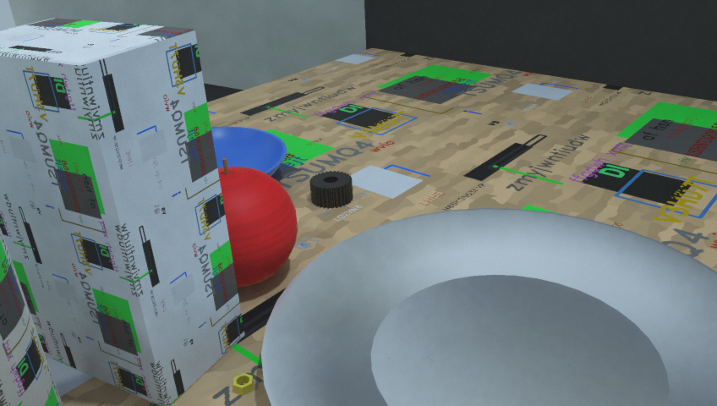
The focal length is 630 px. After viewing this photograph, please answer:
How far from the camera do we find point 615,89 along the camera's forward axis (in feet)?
2.429

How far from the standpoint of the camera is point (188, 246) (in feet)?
1.022

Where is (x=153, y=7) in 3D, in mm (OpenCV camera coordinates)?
(-1209, -1154, 3733)

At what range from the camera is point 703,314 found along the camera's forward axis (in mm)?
343

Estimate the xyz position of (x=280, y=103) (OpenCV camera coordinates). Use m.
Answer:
(-0.093, -0.118, 0.753)

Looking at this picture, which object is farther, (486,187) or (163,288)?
(486,187)

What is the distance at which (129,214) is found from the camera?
0.899ft

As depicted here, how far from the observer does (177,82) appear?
28.5cm

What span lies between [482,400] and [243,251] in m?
0.159

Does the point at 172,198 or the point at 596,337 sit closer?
the point at 172,198

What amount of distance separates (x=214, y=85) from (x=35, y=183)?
3557mm

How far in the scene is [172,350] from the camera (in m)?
0.314

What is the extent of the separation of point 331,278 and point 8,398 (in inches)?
7.38

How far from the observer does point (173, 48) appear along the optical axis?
0.279m

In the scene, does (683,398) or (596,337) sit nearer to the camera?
(683,398)

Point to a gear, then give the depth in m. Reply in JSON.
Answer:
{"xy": [331, 189], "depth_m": 0.498}

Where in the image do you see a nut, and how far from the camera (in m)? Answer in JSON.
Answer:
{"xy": [241, 381], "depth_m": 0.332}

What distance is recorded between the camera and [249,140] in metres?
0.592

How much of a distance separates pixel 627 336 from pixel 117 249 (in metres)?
0.268
